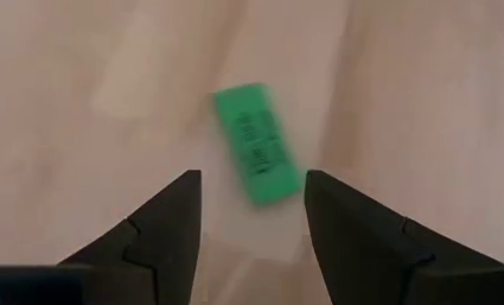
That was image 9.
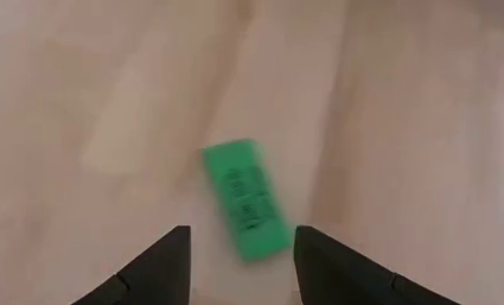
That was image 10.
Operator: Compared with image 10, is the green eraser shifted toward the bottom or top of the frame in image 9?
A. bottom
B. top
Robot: B.
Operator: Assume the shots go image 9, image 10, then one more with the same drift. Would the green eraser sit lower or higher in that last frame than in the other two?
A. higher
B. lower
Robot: B.
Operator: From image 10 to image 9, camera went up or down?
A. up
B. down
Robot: B.
